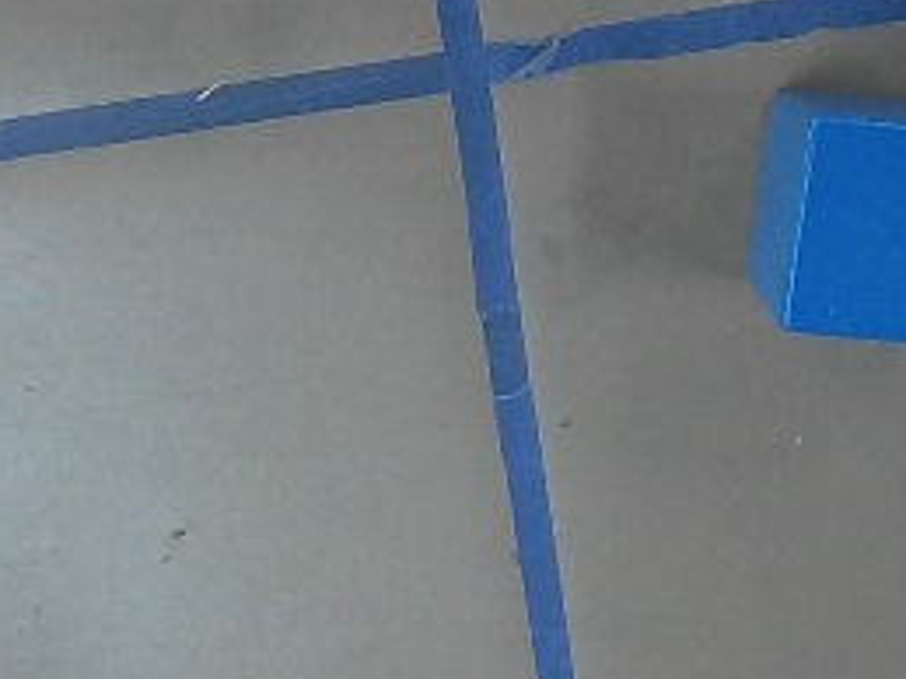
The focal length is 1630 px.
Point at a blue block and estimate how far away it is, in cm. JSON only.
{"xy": [890, 201], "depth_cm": 35.5}
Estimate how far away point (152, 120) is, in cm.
40.1
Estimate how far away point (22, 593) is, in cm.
43.6
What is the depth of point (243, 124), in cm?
40.1
